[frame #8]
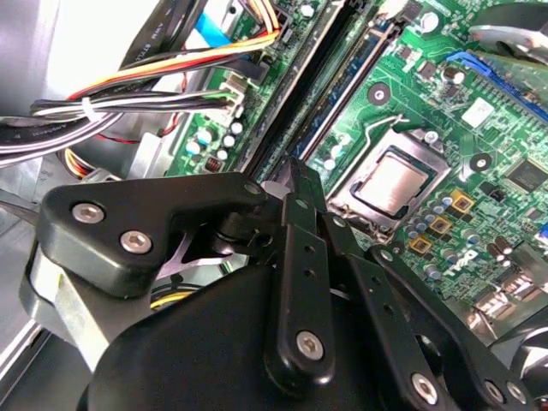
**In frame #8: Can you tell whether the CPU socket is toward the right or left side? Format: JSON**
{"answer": "right"}

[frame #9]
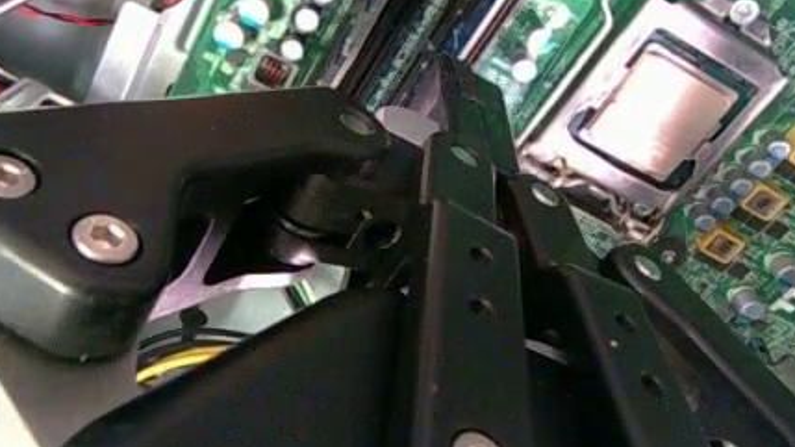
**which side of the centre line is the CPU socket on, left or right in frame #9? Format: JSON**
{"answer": "right"}

